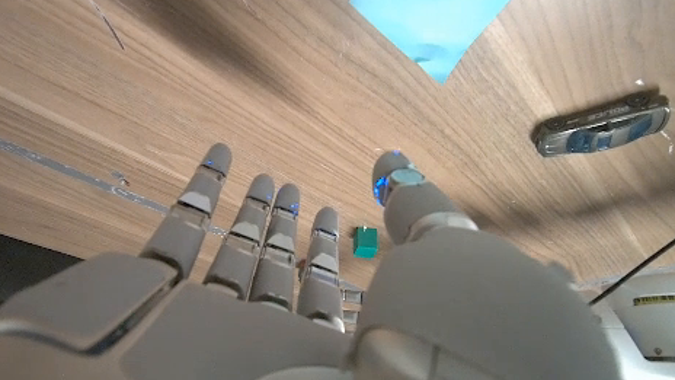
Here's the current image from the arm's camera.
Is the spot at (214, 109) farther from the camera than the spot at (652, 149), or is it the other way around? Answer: spot at (652, 149)
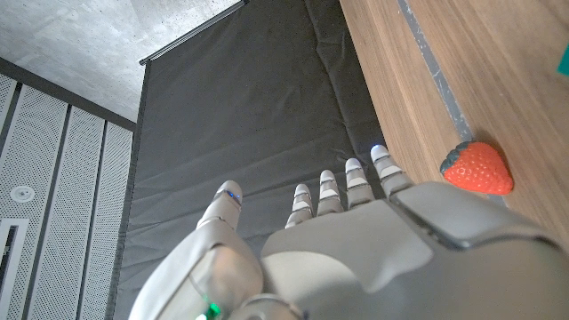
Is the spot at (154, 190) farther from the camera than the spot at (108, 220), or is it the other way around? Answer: spot at (108, 220)
